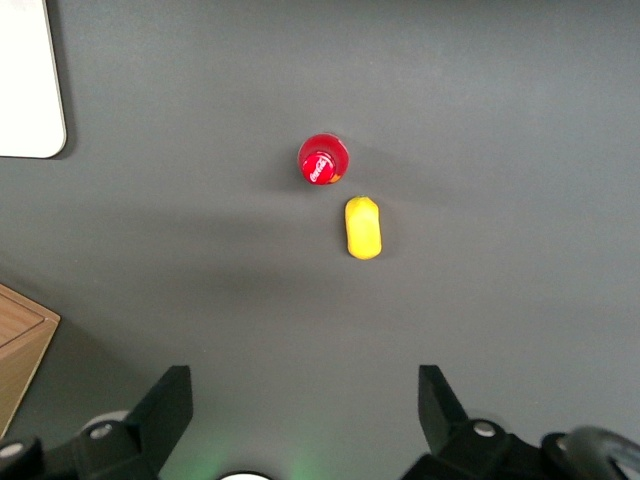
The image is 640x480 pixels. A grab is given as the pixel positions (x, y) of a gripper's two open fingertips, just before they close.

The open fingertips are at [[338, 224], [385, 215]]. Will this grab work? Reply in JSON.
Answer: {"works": true}

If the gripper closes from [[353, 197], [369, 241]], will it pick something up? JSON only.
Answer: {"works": false, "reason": "finger_hits_object"}

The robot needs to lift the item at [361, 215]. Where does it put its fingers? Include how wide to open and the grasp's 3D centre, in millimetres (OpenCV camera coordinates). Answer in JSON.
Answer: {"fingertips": [[338, 227], [385, 223]], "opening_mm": 61, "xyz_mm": [48, -19, 499]}

